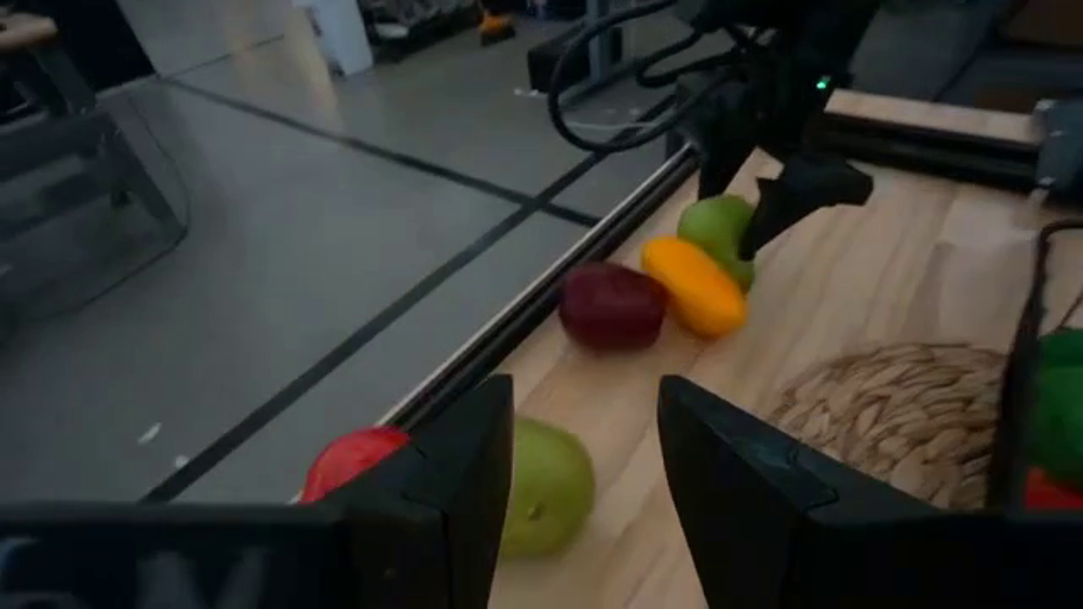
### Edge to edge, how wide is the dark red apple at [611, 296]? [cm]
Roughly 7.8 cm.

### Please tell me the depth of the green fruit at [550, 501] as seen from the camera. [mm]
296 mm, roughly.

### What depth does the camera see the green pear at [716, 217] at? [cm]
The camera is 45.6 cm from the green pear at [716, 217].

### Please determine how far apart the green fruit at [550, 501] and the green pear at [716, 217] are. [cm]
Just about 27.9 cm.

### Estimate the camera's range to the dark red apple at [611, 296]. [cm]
Maybe 40.7 cm.

